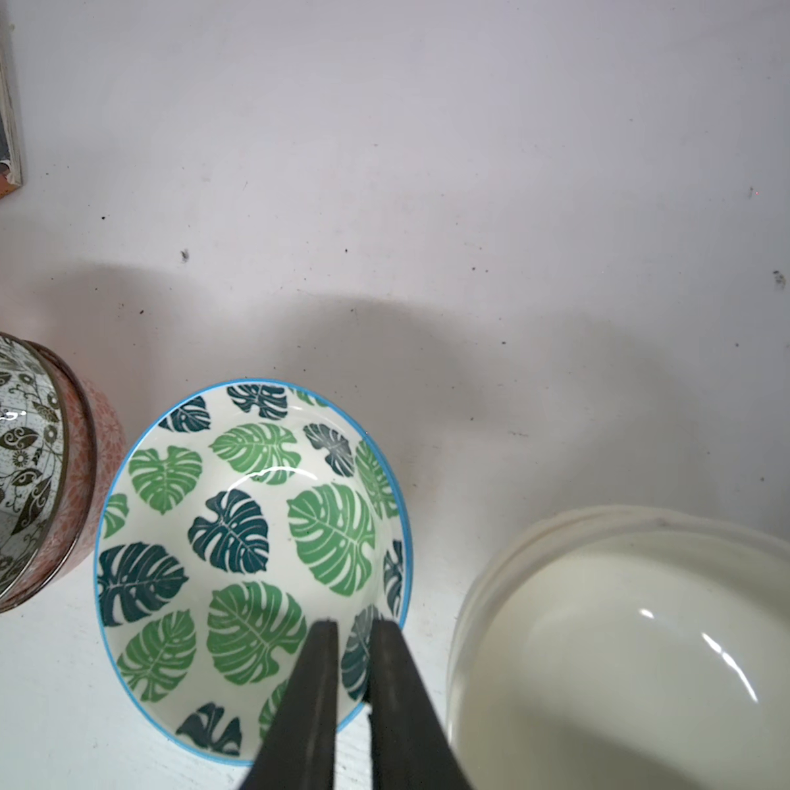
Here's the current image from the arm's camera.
Question: Could you estimate how far the green leaf bowl @ (255, 533) is from the camera?
Answer: About 205 mm

Question: Please say if the green leaf bowl @ (255, 533) is on the left or right of the tool.
Answer: Left

